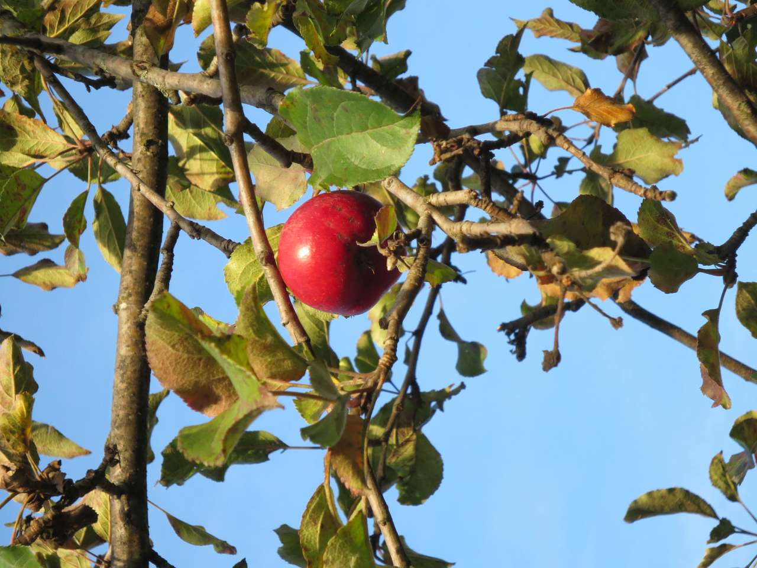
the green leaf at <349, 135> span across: 2 inches.
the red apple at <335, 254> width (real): 3 inches.
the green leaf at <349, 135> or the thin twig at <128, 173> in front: The green leaf.
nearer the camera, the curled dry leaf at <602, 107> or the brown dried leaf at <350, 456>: The brown dried leaf.
